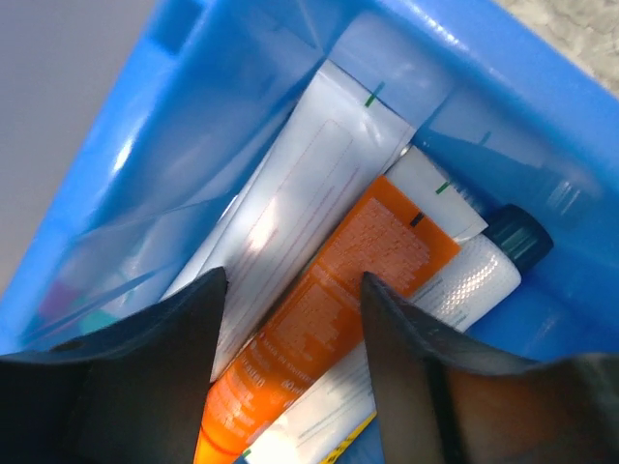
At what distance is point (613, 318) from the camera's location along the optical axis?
4.65 inches

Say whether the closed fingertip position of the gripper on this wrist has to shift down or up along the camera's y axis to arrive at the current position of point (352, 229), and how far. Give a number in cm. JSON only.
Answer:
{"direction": "up", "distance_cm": 2.0}

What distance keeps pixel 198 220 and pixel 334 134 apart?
2.61 inches

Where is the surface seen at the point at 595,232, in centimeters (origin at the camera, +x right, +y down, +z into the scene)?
(8.4, -0.1, 10.9)

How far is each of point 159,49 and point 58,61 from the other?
0.517 ft

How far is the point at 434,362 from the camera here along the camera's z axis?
0.066 m

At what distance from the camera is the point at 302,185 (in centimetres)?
15.5

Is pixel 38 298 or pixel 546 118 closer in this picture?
pixel 546 118

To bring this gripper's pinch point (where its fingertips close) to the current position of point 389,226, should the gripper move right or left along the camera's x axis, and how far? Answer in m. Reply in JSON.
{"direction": "right", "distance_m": 0.036}

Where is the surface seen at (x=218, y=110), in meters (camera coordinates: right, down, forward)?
(-0.025, -0.035, 0.105)

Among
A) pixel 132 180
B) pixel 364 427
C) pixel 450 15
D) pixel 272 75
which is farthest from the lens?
pixel 364 427

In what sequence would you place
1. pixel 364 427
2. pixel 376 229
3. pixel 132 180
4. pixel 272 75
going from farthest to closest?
pixel 364 427 > pixel 376 229 > pixel 272 75 > pixel 132 180

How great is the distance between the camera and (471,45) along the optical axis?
0.228 ft

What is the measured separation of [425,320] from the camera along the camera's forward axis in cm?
9.6

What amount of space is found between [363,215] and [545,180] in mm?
61

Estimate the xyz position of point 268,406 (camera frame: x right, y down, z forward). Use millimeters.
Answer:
(-17, 72, 157)

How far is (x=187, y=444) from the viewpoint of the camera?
0.340ft

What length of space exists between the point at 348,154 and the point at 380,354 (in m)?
0.081

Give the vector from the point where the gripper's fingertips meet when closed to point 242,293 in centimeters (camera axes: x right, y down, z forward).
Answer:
(-2.1, 0.7, 0.7)

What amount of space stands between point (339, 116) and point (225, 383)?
4.75 inches

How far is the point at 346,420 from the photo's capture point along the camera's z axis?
0.168m

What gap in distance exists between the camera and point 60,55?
0.190 metres

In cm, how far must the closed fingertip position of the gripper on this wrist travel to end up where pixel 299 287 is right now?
0.5

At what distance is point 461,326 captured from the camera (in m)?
0.155

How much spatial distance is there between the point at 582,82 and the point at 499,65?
0.015m

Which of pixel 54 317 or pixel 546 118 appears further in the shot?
pixel 54 317

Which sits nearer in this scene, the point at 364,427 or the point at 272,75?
the point at 272,75
